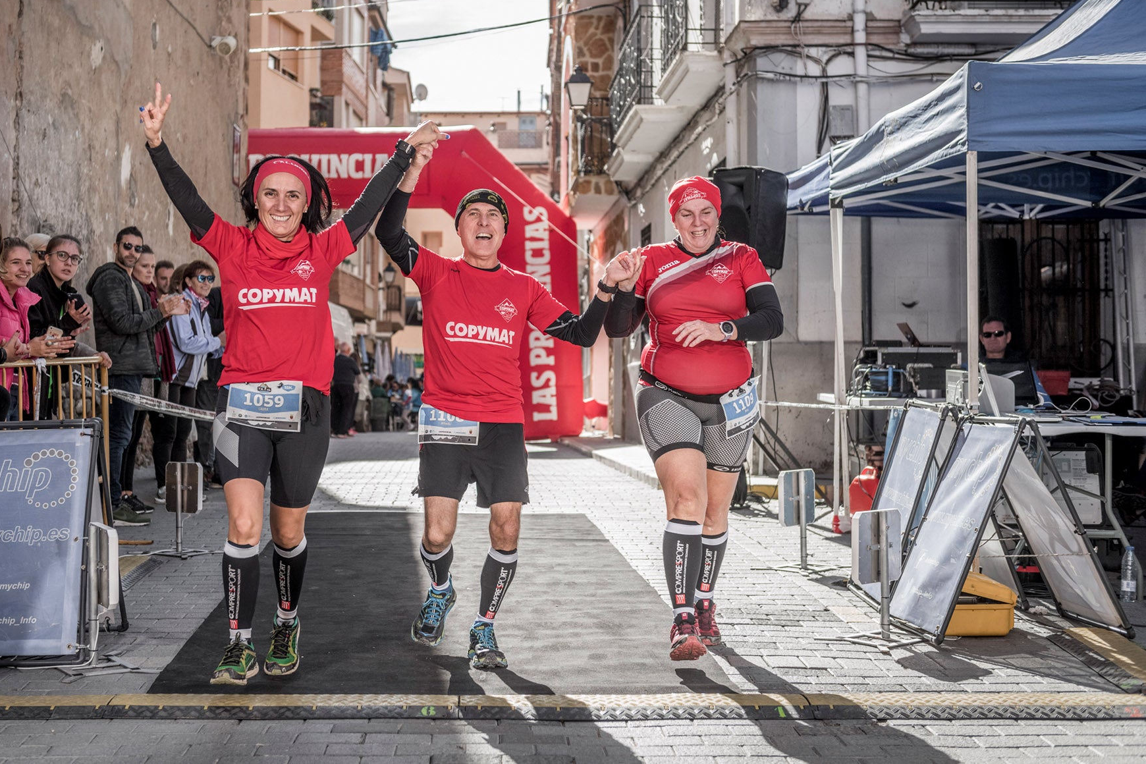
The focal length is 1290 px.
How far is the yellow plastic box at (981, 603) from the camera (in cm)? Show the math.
Opposite edges: (948, 625), (1013, 625)
True size ~ 29.3 cm
Size in pixels = 1013 - 948 = 65 px
Depth = focal length * true size / size in pixels = 1290 * 29.3 / 65 = 581.5 cm
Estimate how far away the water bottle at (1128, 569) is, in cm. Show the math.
Opposite edges: (1131, 545), (1129, 601)
True size ~ 28.8 cm
Size in pixels = sqrt((1131 - 1129)**2 + (601 - 545)**2) = 56 px
Depth = focal length * true size / size in pixels = 1290 * 28.8 / 56 = 663.4 cm
